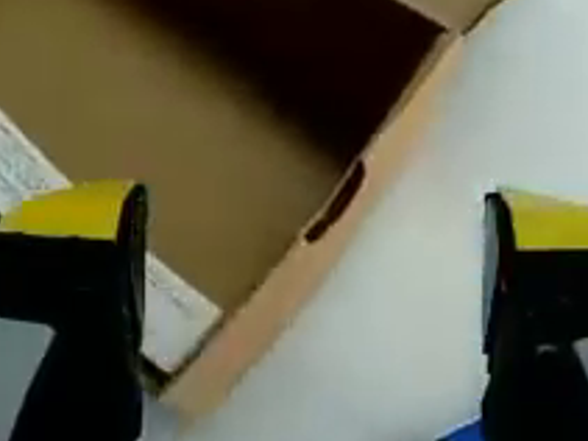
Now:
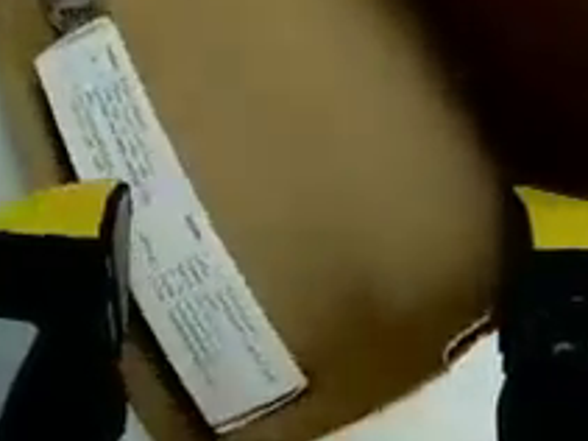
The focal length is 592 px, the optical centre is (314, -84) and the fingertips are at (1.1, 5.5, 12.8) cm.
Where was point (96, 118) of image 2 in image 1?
[4, 173]
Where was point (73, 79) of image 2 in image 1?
out of view
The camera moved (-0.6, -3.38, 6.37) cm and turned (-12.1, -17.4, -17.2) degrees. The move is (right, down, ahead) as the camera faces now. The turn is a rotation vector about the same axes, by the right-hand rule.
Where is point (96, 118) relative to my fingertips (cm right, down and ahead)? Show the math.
In image 1: (4, 173)
Lens distortion: noticeable, but triangulation still works here
Corrected for the turn = (4, 173) rotated by (12.1, 17.4, 17.2) degrees = (181, -44)
Disparity in y = -44 - 118 = -162 px
Pixels from centre = -44 - (-84) = 40 px
Depth = (focal length * move down - pixels from centre * move ahead) / disparity = (592 * (-3.38) - 40 * 6.37) / (-162) = (-2000.96 - 254.8) / (-162) = -2255.76 / (-162) = 13.9 cm
Right of the camera: about -5.7 cm
Down from the camera: about 5.3 cm
Offset = (right, down, depth) - fingertips = (-5.7, 5.3, 13.9) - (1.1, 5.5, 12.8) = (-6.8, -0.2, 1.1) cm
Would closing now pinch that exact spot? no
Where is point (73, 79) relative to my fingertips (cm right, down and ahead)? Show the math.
In image 1: out of view, so can't triangulate
Estimated depth: about 15.5 cm
Right of the camera: about -6.9 cm
Down from the camera: about 4.7 cm
Offset = (right, down, depth) - fingertips = (-6.9, 4.7, 15.5) - (1.1, 5.5, 12.8) = (-8.0, -0.8, 2.7) cm
Would closing now pinch that exact spot? no
